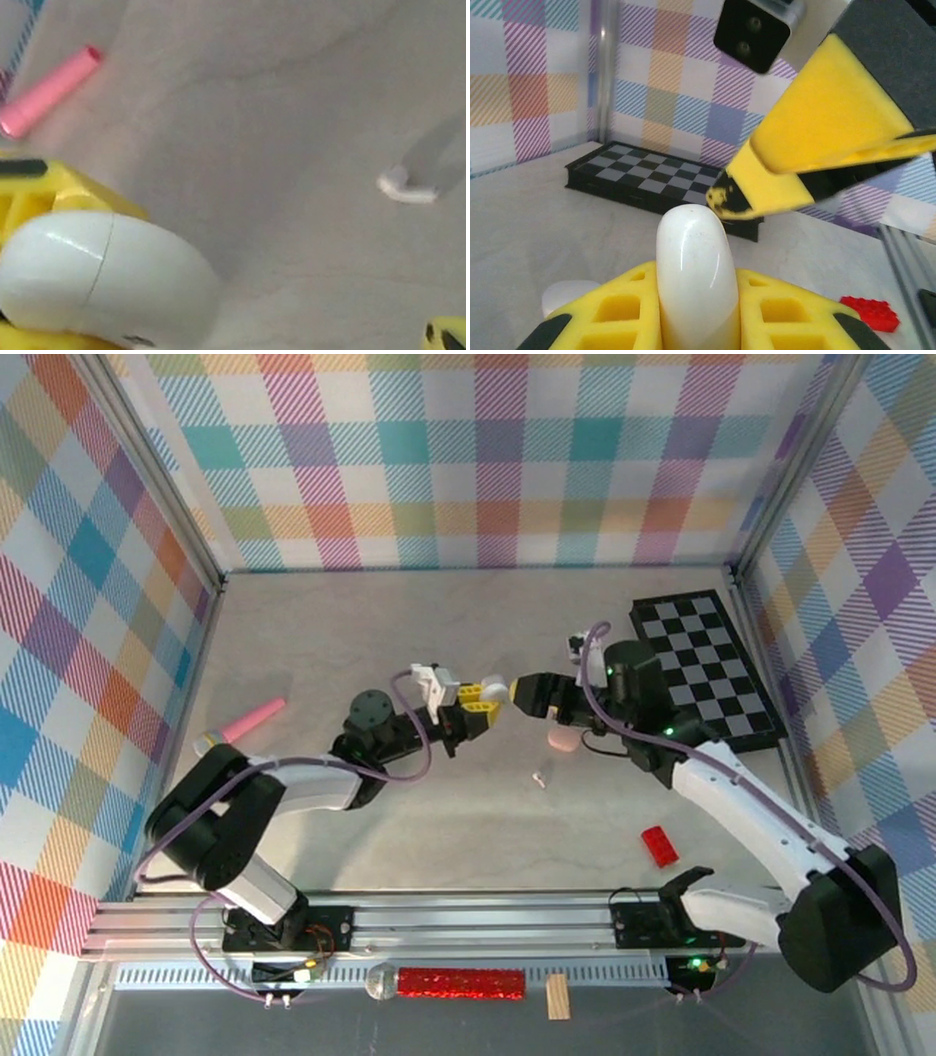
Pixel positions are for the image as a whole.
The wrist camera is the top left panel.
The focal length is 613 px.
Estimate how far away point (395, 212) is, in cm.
32.2
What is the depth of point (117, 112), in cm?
54.2
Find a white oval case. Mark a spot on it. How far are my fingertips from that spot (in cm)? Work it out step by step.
Where the fingertips would meet: pixel (203, 349), depth: about 9.3 cm
White oval case: pixel (109, 285), depth: about 11.7 cm
Ahead = object depth - fingertip depth = 11.7 - 9.3 = 2.4 cm
Right of the fingertips: about -1.7 cm
Down from the fingertips: about -0.3 cm
Total distance = sqrt(ahead^2 + right^2 + down^2) = sqrt(2.4^2 + (-1.7)^2 + (-0.3)^2) = 3.0 cm
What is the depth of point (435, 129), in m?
0.322
